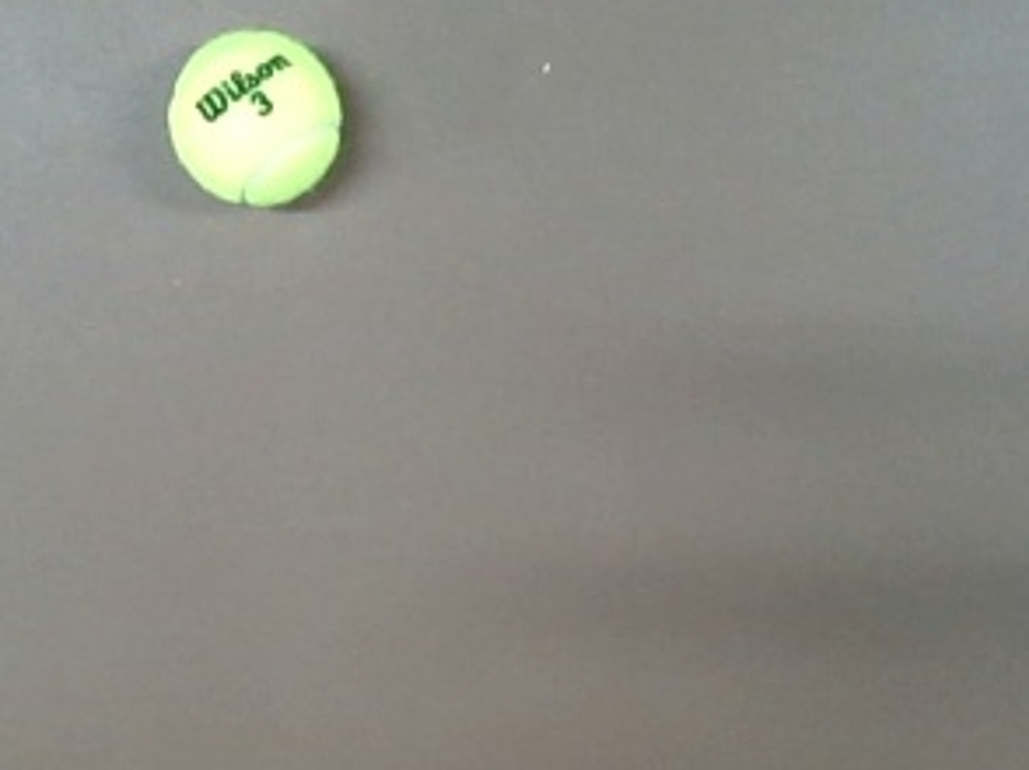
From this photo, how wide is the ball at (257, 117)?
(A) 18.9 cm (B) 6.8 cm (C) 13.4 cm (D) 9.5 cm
(B) 6.8 cm

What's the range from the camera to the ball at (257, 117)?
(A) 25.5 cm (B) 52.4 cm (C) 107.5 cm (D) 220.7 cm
(B) 52.4 cm

